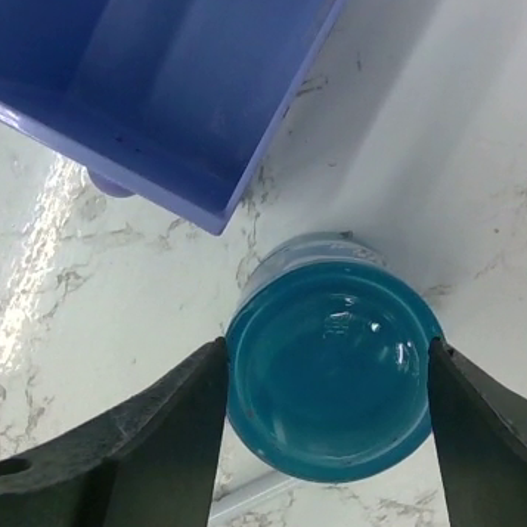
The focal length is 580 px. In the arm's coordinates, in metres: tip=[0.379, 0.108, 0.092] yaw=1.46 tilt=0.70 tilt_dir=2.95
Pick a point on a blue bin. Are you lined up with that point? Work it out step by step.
Blue bin: at (148, 47)
Going straight down, the gripper lands at: (324, 348)
Offset right in the picture ≈ -0.058 m
Offset up in the picture ≈ 0.092 m
Picture right, in the arm's axes = (cos(yaw), sin(yaw)) = (cos(1.46), sin(1.46)) = (0.111, 0.994)
Picture up, in the arm's axes = (-sin(yaw), cos(yaw)) = (-0.994, 0.111)
Move = offset right × picture right + offset up × picture up = -0.058 × (0.111, 0.994) + 0.092 × (-0.994, 0.111) = (-0.098, -0.047) m
Target = tip + move = (0.379, 0.108) + (-0.098, -0.047) = (0.281, 0.061) m
Distance to move = √((-0.098)² + (-0.047)²) = 0.109 m
Lined up (within 0.02 m)? 0.109 ≥ 0.02, so no
